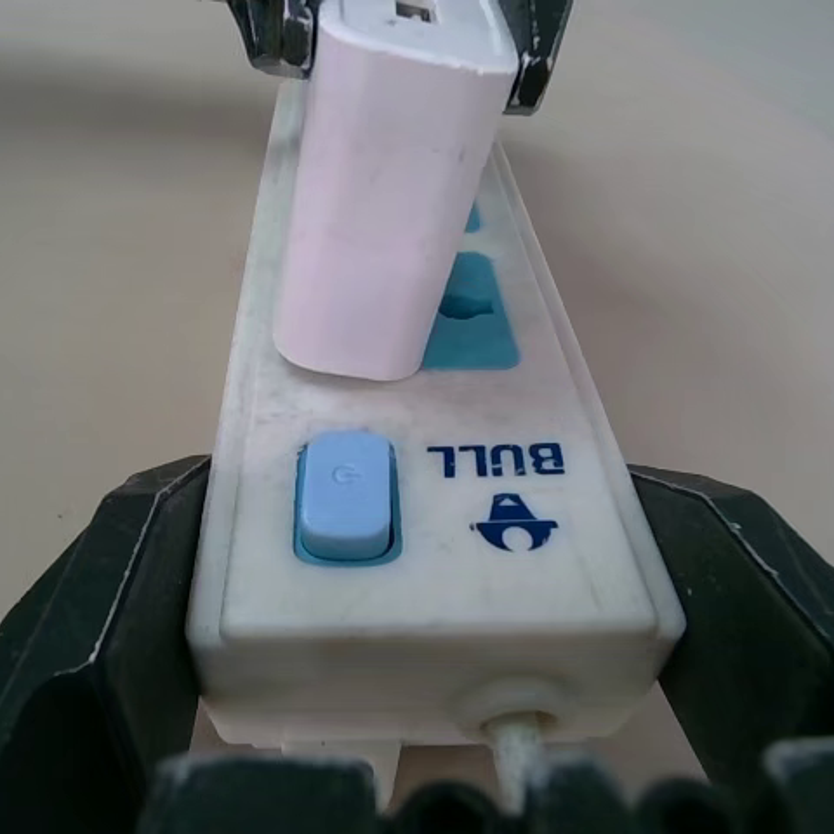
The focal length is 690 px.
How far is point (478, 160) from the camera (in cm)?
8.1
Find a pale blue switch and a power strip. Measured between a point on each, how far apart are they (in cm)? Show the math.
Pale blue switch: at (343, 508), depth ~ 7.9 cm
Power strip: at (513, 591), depth ~ 7.6 cm
Offset in the image plane ~ 2.1 cm
Depth offset = 7.9 - 7.6 = 0.3 cm
Total distance = sqrt(offset in the image plane**2 + depth offset**2) = sqrt(2.1**2 + 0.3**2) = 2.1 cm
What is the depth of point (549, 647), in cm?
7.4
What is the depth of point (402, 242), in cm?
8.5
